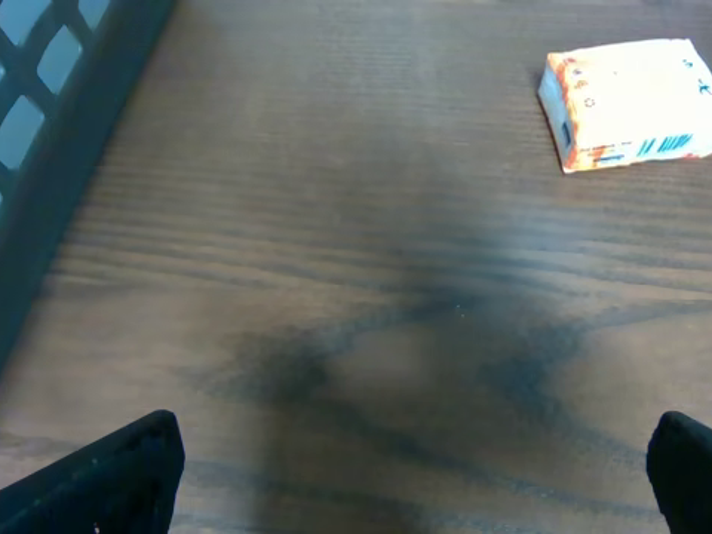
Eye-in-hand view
<question>How far do I need to slide sideways to line up with the small cube at pixel (634, 98)? Round it.</question>
<answer>10 centimetres right</answer>
<question>Ignoring left-right and up-down, how far ahead of the fingers along the tool axis is the small cube at pixel (634, 98)? Round it.</question>
<answer>about 15 centimetres</answer>
